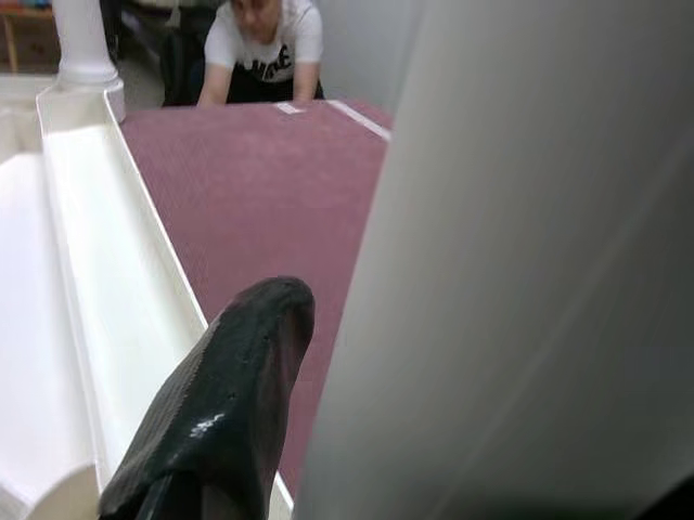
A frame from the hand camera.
Q1. How far away does the spot at column 143, row 307 sit from the point where this was shot, in cm?
A1. Approximately 27.7cm.

Q2. I'd like the distance from the camera to the spot at column 333, row 159. In cm, please.
A2. Approximately 50.2cm.

Q3. Which of the spot at column 657, row 433 or the spot at column 356, row 109 is the shorter distance from the camera?
A3. The spot at column 657, row 433.

Q4. Do you think the spot at column 358, row 144 or the spot at column 499, row 418 is closer to the camera?
A4. The spot at column 499, row 418.

